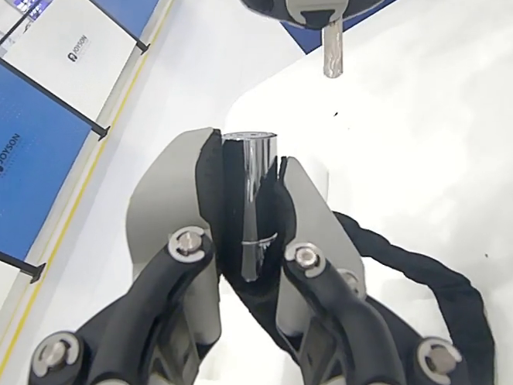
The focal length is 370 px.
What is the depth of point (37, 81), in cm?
323.7
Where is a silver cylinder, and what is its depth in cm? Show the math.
Location: (250, 153)
Endpoints: (247, 283), (251, 132)
Size in pixels = sqrt((251 - 247)^2 + (283 - 132)^2) = 151 px
Real size: about 4.5 cm
Depth = focal length * real size / size in pixels = 370 * 4.5 / 151 = 11.0 cm
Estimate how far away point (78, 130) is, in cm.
342.9
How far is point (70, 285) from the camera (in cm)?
223.7
